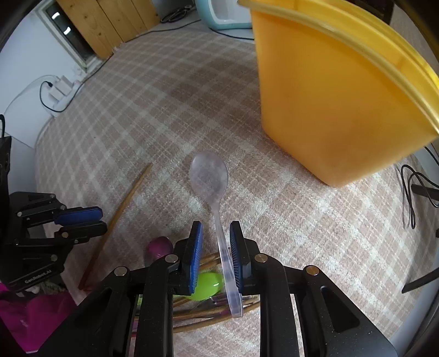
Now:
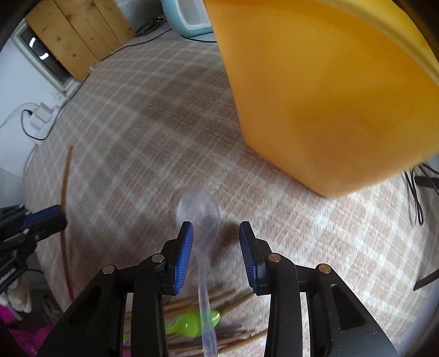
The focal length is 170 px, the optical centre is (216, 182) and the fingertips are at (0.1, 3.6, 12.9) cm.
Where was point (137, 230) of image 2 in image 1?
[157, 197]
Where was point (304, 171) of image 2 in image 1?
[311, 160]
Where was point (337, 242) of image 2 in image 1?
[335, 226]
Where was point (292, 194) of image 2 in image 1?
[299, 178]
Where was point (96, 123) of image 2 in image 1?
[122, 99]
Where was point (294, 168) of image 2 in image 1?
[303, 156]
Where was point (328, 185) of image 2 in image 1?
[330, 174]
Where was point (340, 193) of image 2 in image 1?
[340, 183]
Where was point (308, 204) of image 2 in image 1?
[312, 188]
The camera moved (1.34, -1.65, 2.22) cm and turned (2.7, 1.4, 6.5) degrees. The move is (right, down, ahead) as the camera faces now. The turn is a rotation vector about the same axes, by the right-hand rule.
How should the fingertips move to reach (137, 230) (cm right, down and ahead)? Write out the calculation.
Match in image 1: (157, 197)
Lens distortion: too large to triangulate
Estimated depth ≈ 15.5 cm
Right of the camera ≈ -8.1 cm
Down from the camera ≈ 4.9 cm
Offset = (right, down, depth) - fingertips = (-8.1, 4.9, 15.5) - (0.1, 3.6, 12.9) = (-8.2, 1.3, 2.6) cm
Would closing now pinch that exact spot? no
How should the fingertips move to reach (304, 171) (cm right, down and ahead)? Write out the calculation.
Match in image 1: (311, 160)
Lens distortion: too large to triangulate
Estimated depth ≈ 11.9 cm
Right of the camera ≈ 6.8 cm
Down from the camera ≈ -0.9 cm
Offset = (right, down, depth) - fingertips = (6.8, -0.9, 11.9) - (0.1, 3.6, 12.9) = (6.7, -4.5, -1.0) cm
Would closing now pinch that exact spot? no
